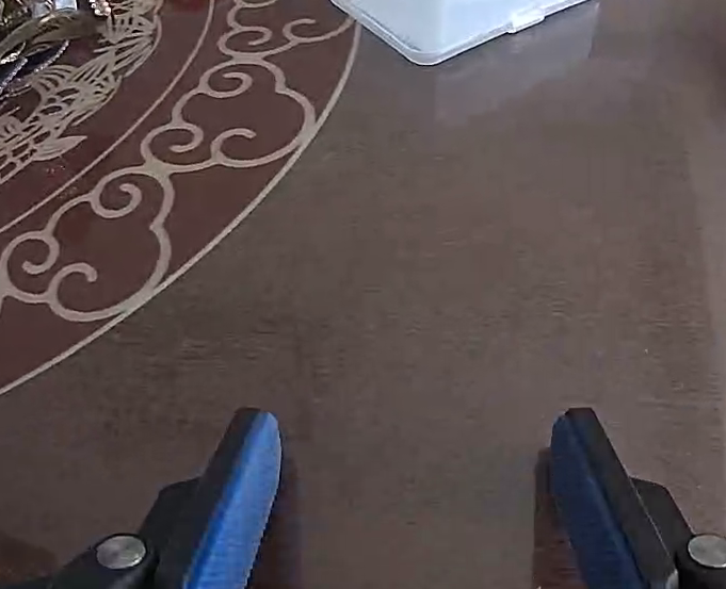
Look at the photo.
<question>What is the distance between the camera and the clip seen at (x=15, y=13)?
(1) 19 cm (2) 71 cm (3) 37 cm</question>
<answer>(1) 19 cm</answer>
<question>I want to know how far the surface at (x=453, y=426) is from the camera.
(1) 13 cm (2) 6 cm</question>
<answer>(1) 13 cm</answer>
<question>I'm trying to tell which is farther from the camera, the surface at (x=3, y=369) or the surface at (x=646, y=145).
(1) the surface at (x=646, y=145) (2) the surface at (x=3, y=369)</question>
<answer>(1) the surface at (x=646, y=145)</answer>
<question>Please identify which of the surface at (x=397, y=63) and the surface at (x=581, y=218) is nearest the camera.
(1) the surface at (x=397, y=63) (2) the surface at (x=581, y=218)</question>
<answer>(2) the surface at (x=581, y=218)</answer>
<question>Work out how far the surface at (x=397, y=63) is from the surface at (x=478, y=47).
(1) 5 cm (2) 3 cm</question>
<answer>(2) 3 cm</answer>
<question>I want to know how far the surface at (x=184, y=97) is from the camera.
(1) 9 cm (2) 78 cm (3) 38 cm (4) 19 cm</question>
<answer>(4) 19 cm</answer>
